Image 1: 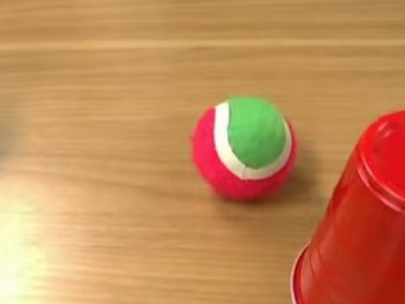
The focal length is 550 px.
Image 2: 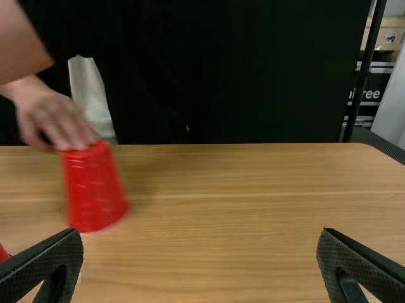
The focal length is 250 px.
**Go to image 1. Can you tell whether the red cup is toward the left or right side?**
right

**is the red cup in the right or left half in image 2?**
left

